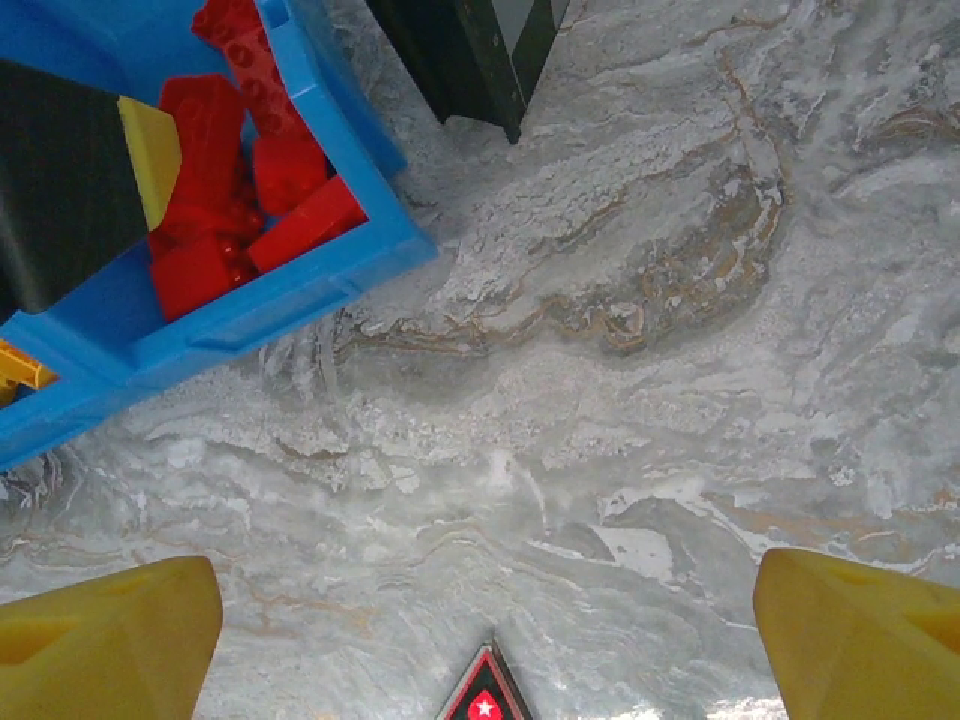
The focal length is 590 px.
gripper advance needed to reach the black triangle:
3.9 inches
Hand cam up/down from the gripper's centerline for the black triangle:
Down
the blue plastic bin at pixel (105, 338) L/R of the gripper:
Left
forward distance from fingertips along the tool axis to the blue plastic bin:
6.1 inches
